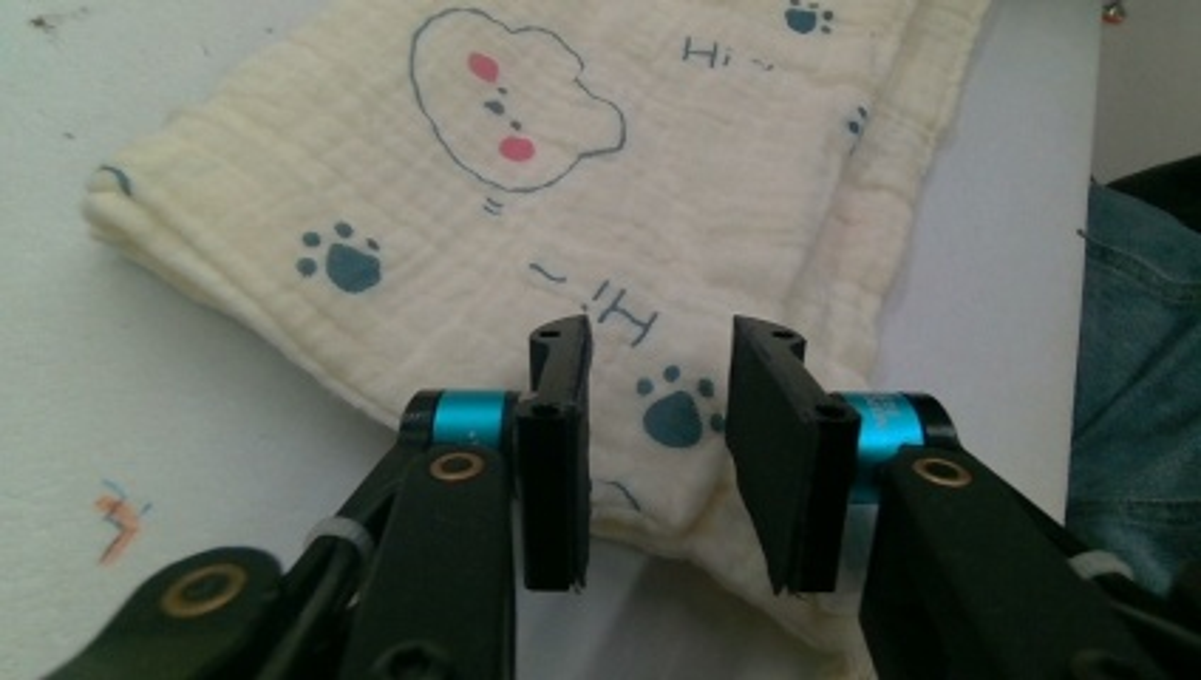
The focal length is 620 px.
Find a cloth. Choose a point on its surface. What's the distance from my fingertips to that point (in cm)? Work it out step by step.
Where the fingertips would meet: pixel (653, 380), depth: about 11.4 cm
Cloth: pixel (468, 199), depth: about 12.9 cm
Forward = object depth - fingertip depth = 12.9 - 11.4 = 1.5 cm
Right of the fingertips: about -3.7 cm
Down from the fingertips: about -3.7 cm
Distance = sqrt(forward^2 + right^2 + down^2) = sqrt(1.5^2 + (-3.7)^2 + (-3.7)^2) = 5.4 cm
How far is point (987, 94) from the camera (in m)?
0.196
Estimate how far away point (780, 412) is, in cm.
7.7
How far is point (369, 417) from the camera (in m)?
0.101
